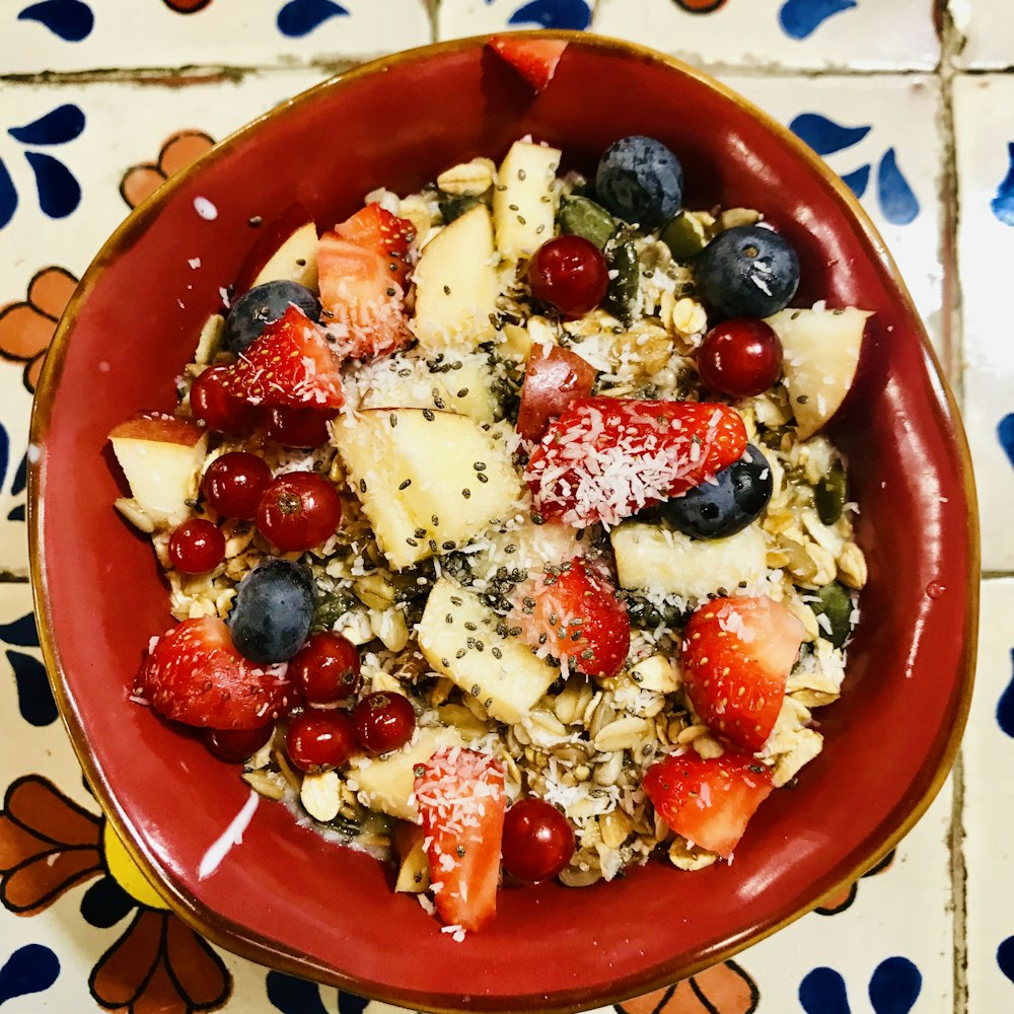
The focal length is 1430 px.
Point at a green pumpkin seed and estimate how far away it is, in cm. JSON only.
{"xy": [831, 494], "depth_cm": 24.3}
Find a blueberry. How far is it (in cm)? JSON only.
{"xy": [723, 500], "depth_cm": 22.7}
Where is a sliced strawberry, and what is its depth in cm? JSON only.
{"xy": [630, 456], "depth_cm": 22.5}
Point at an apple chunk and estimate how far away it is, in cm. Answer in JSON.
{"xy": [426, 478], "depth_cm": 22.7}
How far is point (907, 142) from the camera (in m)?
0.277
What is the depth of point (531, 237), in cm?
24.6
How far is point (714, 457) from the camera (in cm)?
22.5
